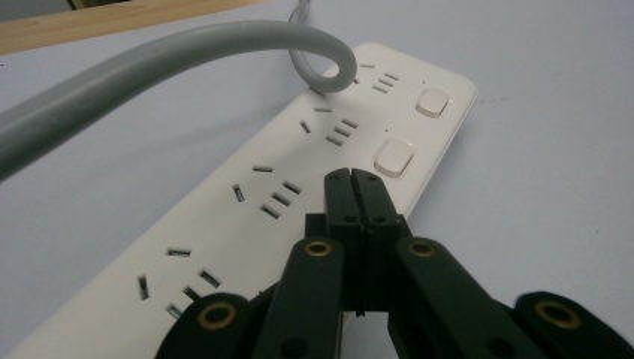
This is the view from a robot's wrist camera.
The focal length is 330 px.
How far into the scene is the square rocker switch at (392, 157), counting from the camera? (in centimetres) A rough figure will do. 13
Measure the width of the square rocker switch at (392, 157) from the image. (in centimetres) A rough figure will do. 1
